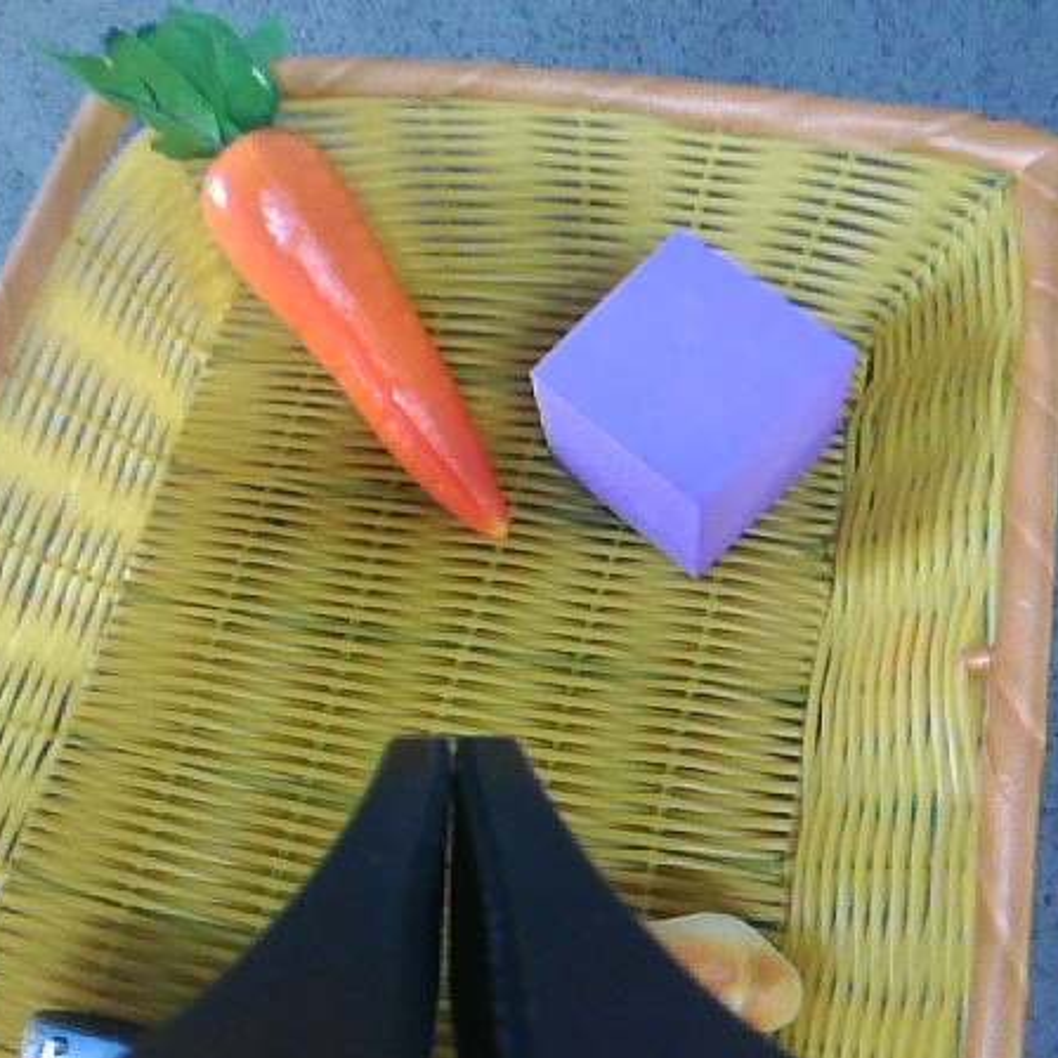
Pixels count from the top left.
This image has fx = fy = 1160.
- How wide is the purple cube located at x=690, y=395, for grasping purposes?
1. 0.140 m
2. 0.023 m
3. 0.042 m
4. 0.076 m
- 4. 0.076 m
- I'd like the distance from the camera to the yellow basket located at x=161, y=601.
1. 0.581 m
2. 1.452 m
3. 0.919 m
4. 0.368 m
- 4. 0.368 m
